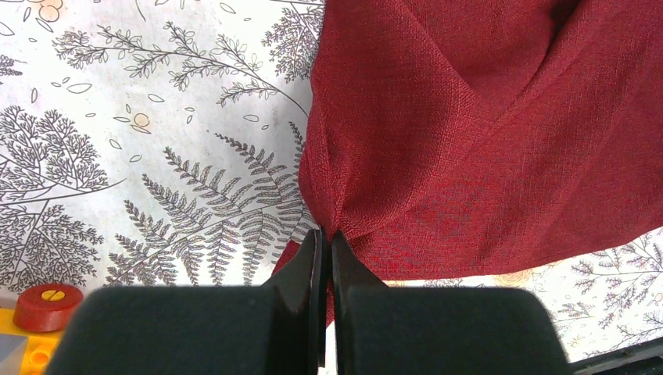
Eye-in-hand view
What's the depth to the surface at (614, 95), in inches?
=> 9.3 inches
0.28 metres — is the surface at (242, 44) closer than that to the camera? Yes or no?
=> Yes
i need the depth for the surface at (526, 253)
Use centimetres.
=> 25.4 centimetres
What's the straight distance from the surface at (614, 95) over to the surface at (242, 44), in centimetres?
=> 25.5 centimetres
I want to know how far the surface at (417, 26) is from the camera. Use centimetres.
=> 17.8 centimetres
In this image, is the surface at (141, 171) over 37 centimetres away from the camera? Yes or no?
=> No
